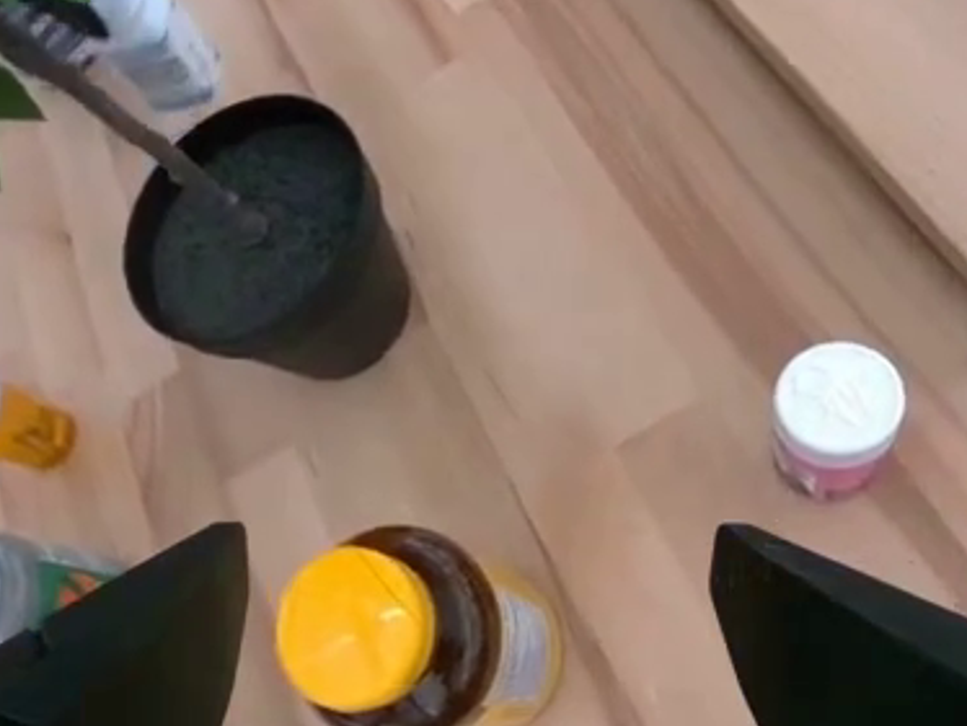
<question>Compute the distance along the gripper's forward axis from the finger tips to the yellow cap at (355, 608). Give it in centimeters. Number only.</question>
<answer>11</answer>
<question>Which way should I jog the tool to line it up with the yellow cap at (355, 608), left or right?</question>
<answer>left</answer>
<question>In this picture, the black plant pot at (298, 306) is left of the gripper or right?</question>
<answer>left</answer>
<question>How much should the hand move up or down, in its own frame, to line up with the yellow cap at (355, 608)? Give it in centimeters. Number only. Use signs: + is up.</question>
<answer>-9</answer>
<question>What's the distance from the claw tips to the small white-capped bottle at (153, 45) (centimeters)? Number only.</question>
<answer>43</answer>
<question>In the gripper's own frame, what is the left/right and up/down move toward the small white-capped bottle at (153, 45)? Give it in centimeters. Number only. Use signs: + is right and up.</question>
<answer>[-15, 8]</answer>
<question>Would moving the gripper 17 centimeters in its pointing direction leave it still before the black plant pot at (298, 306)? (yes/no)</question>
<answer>Yes.</answer>
